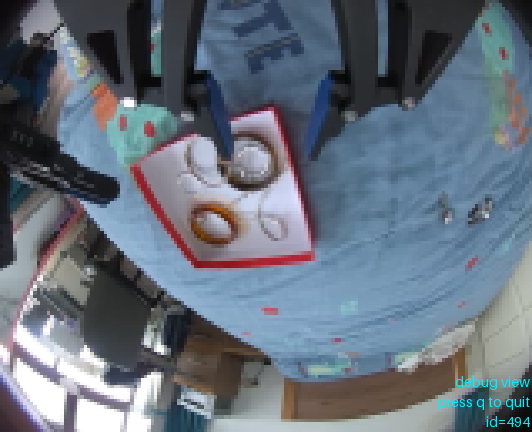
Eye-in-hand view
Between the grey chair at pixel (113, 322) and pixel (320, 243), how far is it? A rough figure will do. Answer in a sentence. Pixel (320, 243) and the grey chair at pixel (113, 322) are 41 inches apart.
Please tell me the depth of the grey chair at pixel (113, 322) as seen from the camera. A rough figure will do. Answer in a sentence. The range from the camera to the grey chair at pixel (113, 322) is 26 inches.
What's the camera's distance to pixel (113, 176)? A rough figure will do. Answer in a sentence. Pixel (113, 176) has a depth from the camera of 10 inches.
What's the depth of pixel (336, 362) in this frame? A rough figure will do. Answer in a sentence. In camera coordinates, pixel (336, 362) has a depth of 36 inches.
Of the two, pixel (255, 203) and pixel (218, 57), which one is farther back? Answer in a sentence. Out of pixel (255, 203) and pixel (218, 57), the one further from the camera is pixel (255, 203).
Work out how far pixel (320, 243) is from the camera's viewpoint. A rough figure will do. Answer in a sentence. The range from the camera to pixel (320, 243) is 12 inches.
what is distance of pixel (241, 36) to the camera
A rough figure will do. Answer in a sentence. The camera is separated from pixel (241, 36) by 6 inches.
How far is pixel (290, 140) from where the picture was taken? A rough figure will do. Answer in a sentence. Relative to the camera, pixel (290, 140) sits at a depth of 8 inches.
